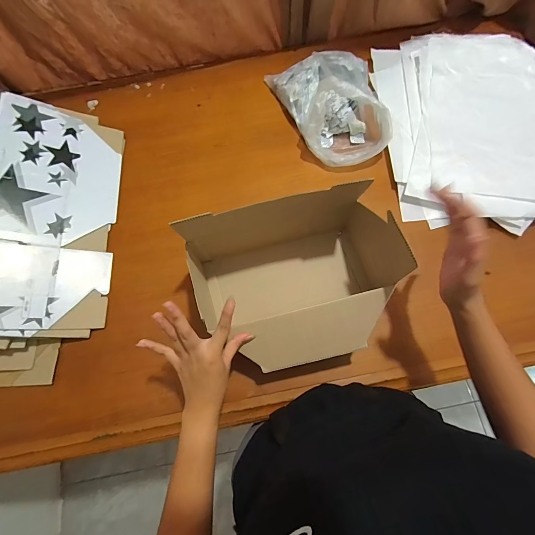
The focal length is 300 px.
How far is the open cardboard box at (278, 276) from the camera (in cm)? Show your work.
Edges: (195, 301), (412, 251)
Physical size ≈ 37.4 cm
Apparent size = sqrt((412 - 195)^2 + (301 - 251)^2) = 223 px
Distance = focal length * physical size / apparent size = 300 * 37.4 / 223 = 50.3 cm
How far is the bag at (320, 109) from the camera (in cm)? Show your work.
Edges: (313, 52), (367, 160)
Physical size ≈ 24.5 cm
Apparent size = sqrt((367 - 313)^2 + (160 - 52)^2) = 121 px
Distance = focal length * physical size / apparent size = 300 * 24.5 / 121 = 60.7 cm
